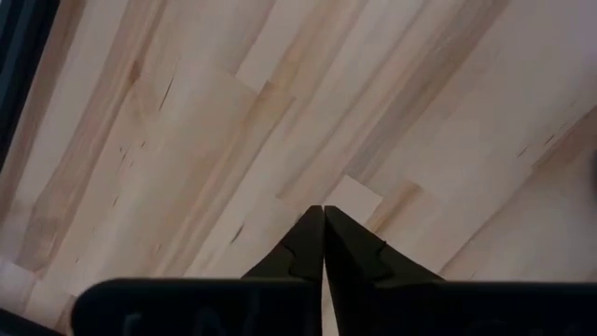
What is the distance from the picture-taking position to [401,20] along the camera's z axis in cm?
21.8

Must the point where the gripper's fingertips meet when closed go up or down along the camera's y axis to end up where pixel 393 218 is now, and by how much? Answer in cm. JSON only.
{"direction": "down", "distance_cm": 2.4}

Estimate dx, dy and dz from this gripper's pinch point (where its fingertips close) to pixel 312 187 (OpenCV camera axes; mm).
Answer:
(1, -5, 150)

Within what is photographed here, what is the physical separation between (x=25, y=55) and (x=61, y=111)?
43 millimetres

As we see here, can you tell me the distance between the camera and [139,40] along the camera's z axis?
222mm

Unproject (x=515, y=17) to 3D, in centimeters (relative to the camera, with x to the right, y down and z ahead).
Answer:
(15.6, -11.2, 21.7)

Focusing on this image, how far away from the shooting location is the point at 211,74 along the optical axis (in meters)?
0.23

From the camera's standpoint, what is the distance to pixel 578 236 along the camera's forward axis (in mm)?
276

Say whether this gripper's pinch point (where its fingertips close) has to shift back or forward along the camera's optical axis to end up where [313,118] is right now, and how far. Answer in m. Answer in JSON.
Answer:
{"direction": "forward", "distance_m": 0.131}

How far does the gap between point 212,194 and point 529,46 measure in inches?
10.84

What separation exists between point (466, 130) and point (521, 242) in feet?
0.42

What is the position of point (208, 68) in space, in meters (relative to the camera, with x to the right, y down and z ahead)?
(-0.070, -0.078, 0.228)

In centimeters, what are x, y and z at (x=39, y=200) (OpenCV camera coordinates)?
(-23.0, 2.6, 26.4)

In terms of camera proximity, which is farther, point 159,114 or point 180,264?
point 180,264

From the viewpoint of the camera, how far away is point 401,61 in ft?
0.74

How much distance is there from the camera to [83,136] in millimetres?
245

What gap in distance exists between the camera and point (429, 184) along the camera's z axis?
0.851ft

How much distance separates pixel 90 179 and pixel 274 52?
191 millimetres

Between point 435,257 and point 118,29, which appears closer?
point 118,29

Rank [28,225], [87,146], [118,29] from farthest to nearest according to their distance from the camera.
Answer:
[28,225] > [87,146] > [118,29]

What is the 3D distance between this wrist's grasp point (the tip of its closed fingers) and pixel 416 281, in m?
0.05

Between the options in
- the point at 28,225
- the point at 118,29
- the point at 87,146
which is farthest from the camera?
the point at 28,225

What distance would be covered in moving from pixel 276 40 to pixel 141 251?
0.22 m

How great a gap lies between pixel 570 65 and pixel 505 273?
19.0 cm

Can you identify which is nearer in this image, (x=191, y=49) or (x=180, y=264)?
(x=191, y=49)

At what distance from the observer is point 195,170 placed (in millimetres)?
255

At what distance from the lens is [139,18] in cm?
21.7
